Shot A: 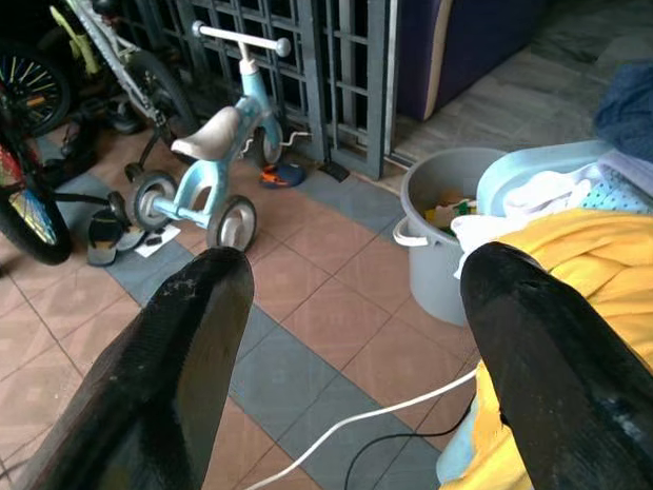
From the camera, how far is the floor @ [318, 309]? 41.3 inches
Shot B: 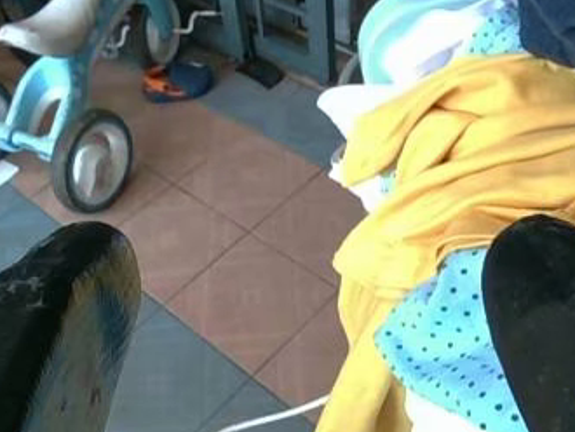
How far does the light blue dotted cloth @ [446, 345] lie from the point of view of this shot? 8.6 inches
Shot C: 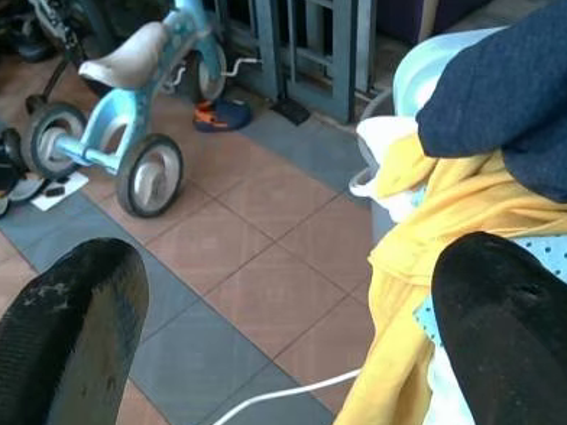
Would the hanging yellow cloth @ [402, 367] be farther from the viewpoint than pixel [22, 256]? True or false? false
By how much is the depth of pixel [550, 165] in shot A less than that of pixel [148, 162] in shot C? 32.2 inches
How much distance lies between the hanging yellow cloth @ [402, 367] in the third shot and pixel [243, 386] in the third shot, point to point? 27.4 inches
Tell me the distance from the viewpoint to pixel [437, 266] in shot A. 34.2 inches
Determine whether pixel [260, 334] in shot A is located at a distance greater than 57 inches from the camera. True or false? false
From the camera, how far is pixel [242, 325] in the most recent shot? 41.0 inches
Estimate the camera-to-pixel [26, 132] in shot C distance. 49.9 inches
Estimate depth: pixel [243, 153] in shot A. 56.7 inches
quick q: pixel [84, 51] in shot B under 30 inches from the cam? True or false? false
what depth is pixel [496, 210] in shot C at 9.8 inches
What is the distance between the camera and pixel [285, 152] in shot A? 58.2 inches
